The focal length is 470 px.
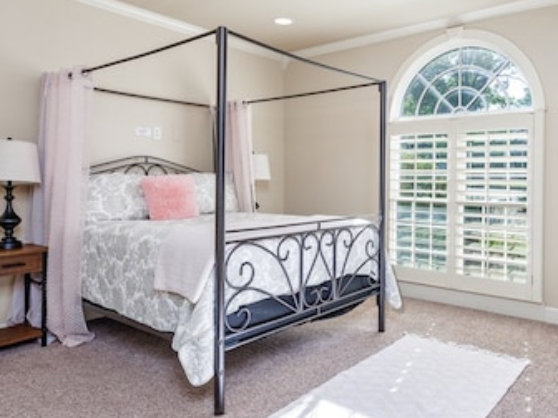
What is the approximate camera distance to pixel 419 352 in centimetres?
314

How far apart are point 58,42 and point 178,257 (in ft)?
7.60

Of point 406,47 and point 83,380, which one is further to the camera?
point 406,47

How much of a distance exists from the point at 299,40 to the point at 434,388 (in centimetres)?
382

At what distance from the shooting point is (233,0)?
4010mm

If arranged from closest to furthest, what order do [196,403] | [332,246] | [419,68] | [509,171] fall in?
[196,403]
[332,246]
[509,171]
[419,68]

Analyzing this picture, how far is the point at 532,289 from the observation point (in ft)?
12.1

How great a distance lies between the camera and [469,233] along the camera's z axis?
4.06 metres

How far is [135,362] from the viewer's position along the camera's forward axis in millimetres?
3275

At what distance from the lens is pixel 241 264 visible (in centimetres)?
267

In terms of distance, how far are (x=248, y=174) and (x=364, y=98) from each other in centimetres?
146

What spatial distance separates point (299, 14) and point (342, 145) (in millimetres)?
1452

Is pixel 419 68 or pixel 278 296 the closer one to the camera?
pixel 278 296

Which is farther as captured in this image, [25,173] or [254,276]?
[25,173]

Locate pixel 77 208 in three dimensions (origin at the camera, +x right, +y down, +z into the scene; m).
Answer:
(-1.36, -0.02, 3.59)

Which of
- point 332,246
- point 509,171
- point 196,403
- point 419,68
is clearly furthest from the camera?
point 419,68

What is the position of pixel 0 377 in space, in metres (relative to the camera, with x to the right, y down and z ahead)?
(-1.56, 0.96, 3.13)

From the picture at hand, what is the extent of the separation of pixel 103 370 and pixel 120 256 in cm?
69

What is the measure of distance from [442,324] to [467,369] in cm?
91

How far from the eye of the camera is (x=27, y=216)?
388 cm

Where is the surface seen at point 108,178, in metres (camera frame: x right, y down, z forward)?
(-1.30, -0.26, 4.00)

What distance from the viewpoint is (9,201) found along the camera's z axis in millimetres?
3596

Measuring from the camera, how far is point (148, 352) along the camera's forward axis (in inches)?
136
